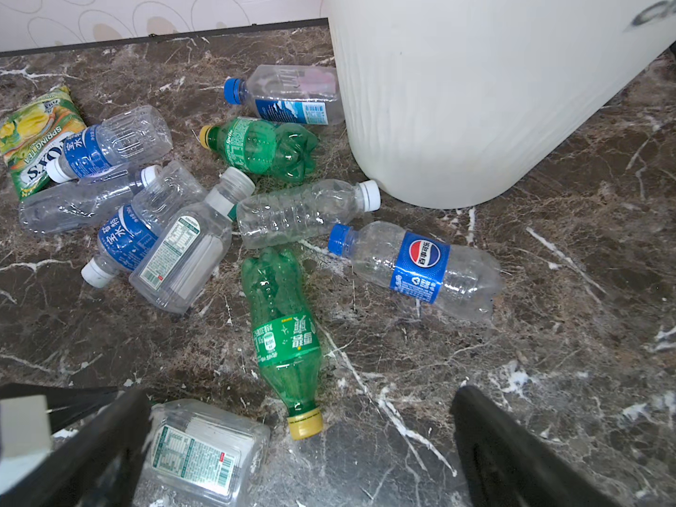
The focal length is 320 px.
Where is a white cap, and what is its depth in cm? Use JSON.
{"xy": [96, 277], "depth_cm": 35.7}
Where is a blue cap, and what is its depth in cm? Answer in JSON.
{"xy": [340, 230], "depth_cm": 32.6}
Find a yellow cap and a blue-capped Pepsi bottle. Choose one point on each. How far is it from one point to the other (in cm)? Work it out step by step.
Yellow cap: at (306, 424), depth ~ 27.0 cm
Blue-capped Pepsi bottle: at (449, 276), depth ~ 27.4 cm
Difference across the image ~ 17.2 cm
Depth difference = 27.4 - 27.0 = 0.4 cm
Straight-line distance = sqrt(difference across the image**2 + depth difference**2) = sqrt(17.2**2 + 0.4**2) = 17.2 cm
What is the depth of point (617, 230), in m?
0.315
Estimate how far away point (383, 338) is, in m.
0.321
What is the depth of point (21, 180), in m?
0.455
